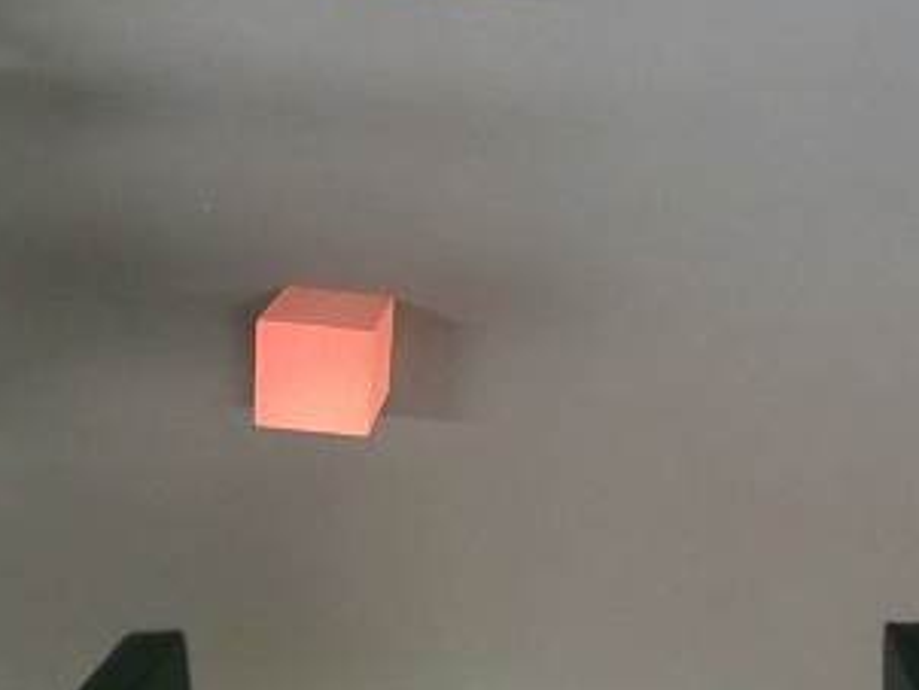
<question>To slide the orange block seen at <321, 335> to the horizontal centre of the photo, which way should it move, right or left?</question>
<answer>right</answer>
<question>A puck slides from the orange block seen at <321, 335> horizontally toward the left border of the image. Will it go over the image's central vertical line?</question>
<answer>no</answer>
